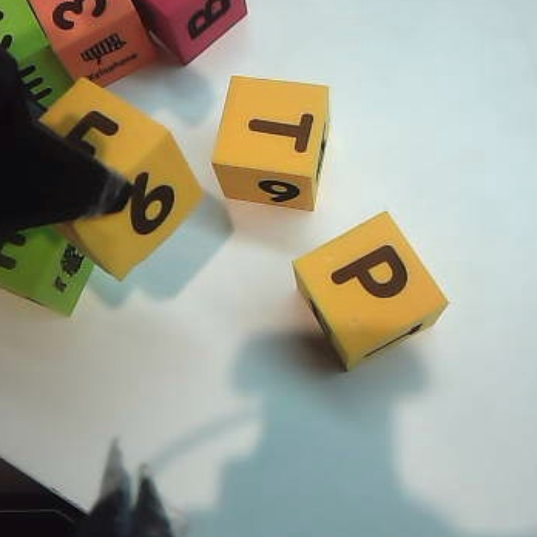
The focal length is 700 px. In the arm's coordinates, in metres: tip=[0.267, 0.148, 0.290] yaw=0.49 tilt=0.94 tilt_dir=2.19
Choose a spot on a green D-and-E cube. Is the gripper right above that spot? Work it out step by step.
Green D-and-E cube: at (5, 16)
Where the gripper would land: (279, 502)
Offset right in the image: about -0.145 m
Offset up in the image: about 0.252 m
Image right, in the arm's axes = (cos(yaw), sin(yaw)) = (cos(0.49), sin(0.49)) = (0.882, 0.471)
Image up, in the arm's axes = (-sin(yaw), cos(yaw)) = (-0.471, 0.882)
Move = offset right * image right + offset up * image up = -0.145 * (0.882, 0.471) + 0.252 * (-0.471, 0.882) = (-0.247, 0.154) m
Target = tip + move = (0.267, 0.148) + (-0.247, 0.154) = (0.020, 0.302) m
Distance to move = sqrt((-0.247)^2 + 0.154^2) = 0.291 m
Lined up (within 0.02 m)? 0.291 >= 0.02, so no
